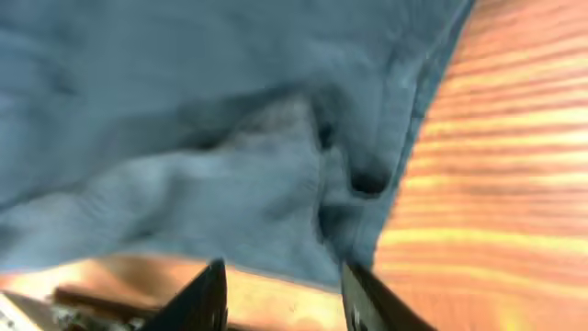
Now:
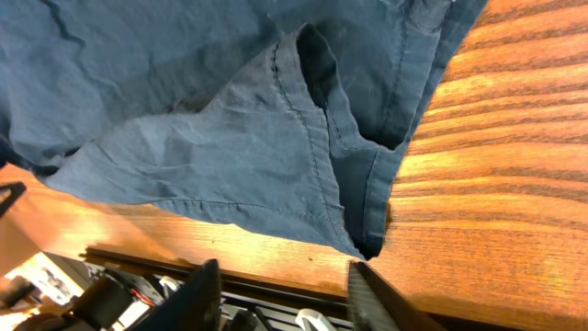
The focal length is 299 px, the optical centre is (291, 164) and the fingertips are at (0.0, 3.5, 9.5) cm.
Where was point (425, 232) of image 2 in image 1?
[400, 292]
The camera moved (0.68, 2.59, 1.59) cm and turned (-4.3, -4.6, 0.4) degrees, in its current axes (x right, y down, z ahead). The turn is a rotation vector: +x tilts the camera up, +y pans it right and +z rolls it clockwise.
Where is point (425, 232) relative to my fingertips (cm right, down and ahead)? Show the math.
Match in image 1: (400, 292)
Lens distortion: small
With the camera's turn undone = (400, 292) rotated by (4.3, 4.6, -0.4) degrees = (425, 269)
Shift in y = 269 - 232 = 37 px
Pixels from centre = 269 - 164 = 105 px
Depth = (focal length * move down - pixels from centre * move ahead) / shift = (299 * 2.59 - 105 * 1.59) / 37 = (774.41 - 166.95) / 37 = 607.46 / 37 = 16.4 cm
Right of the camera = (x - centre x) * depth / focal length = (425 - 291) * 16.4 / 299 = 7.3 cm
Down from the camera = (y - centre y) * depth / focal length = (232 - 164) * 16.4 / 299 = 3.7 cm
Offset = (right, down, depth) - fingertips = (7.3, 3.7, 16.4) - (0.0, 3.5, 9.5) = (7.3, 0.2, 6.9) cm
Between the fingers? no
